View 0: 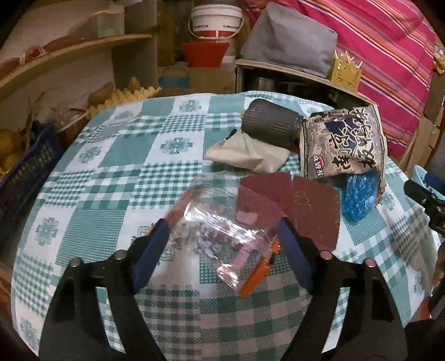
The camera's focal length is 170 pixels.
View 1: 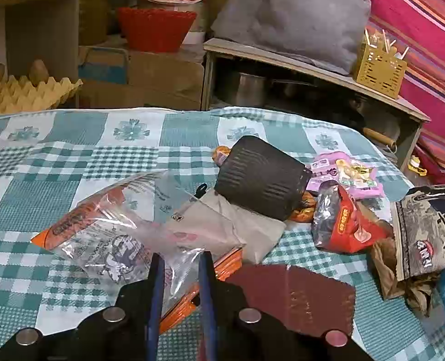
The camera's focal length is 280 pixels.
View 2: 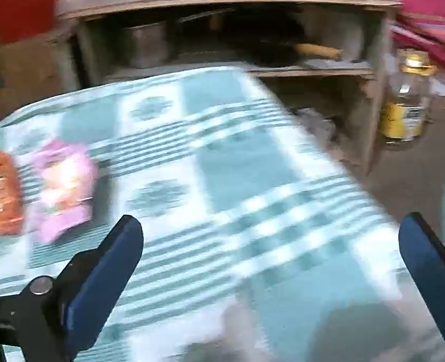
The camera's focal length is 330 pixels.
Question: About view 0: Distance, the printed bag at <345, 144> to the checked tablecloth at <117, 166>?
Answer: 293 millimeters

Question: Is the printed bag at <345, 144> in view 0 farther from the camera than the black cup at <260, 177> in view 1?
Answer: no

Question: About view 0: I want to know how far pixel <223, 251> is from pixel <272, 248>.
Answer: 41 millimeters

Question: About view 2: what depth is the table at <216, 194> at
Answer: 272 millimeters

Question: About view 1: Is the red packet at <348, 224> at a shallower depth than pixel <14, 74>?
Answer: yes

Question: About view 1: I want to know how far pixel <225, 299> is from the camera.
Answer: 87 millimeters

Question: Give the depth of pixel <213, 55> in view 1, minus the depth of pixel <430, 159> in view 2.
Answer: -229 millimeters

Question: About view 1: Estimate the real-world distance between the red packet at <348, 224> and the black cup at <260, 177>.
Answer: 94 millimeters

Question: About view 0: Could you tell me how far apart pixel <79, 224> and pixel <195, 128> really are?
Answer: 231 millimeters

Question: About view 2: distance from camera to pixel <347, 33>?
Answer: 717 millimeters

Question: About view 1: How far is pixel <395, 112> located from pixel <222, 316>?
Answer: 1018 millimeters

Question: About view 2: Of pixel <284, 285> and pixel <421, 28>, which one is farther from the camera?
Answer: pixel <421, 28>

